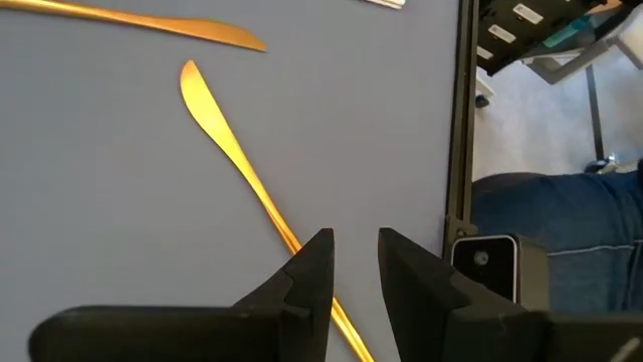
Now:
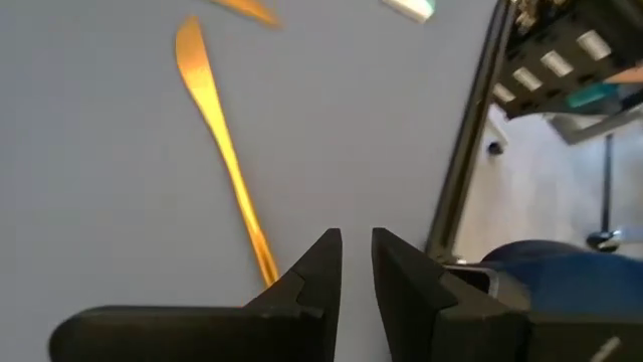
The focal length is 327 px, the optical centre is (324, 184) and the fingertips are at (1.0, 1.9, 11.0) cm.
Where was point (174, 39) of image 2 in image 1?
[179, 87]
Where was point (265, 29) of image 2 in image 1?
[257, 55]
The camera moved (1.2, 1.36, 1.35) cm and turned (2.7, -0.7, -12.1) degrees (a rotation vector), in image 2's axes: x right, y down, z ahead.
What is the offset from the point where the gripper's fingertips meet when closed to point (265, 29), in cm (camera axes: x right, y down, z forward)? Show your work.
In image 1: (257, 55)
Lens distortion: small
Without the rotation = (257, 55) rotated by (-2.7, 0.7, 12.1) degrees = (289, 62)
Disparity in y = 62 − 29 = 33 px
Pixels from centre = 62 − 184 = -122 px
Depth = (focal length × move down − pixels from centre × move ahead) / disparity = (327 × 1.36 − (-122) × 1.35) / 33 = (444.72 − (-164.7)) / 33 = 609.42 / 33 = 18.5 cm
Right of the camera = (x − centre x) × depth / focal length = (265 − 324) × 18.5 / 327 = -3.3 cm
Down from the camera = (y − centre y) × depth / focal length = (29 − 184) × 18.5 / 327 = -8.8 cm
Offset = (right, down, depth) − fingertips = (-3.3, -8.8, 18.5) − (1.0, 1.9, 11.0) = (-4.3, -10.7, 7.5) cm
Between the fingers? no
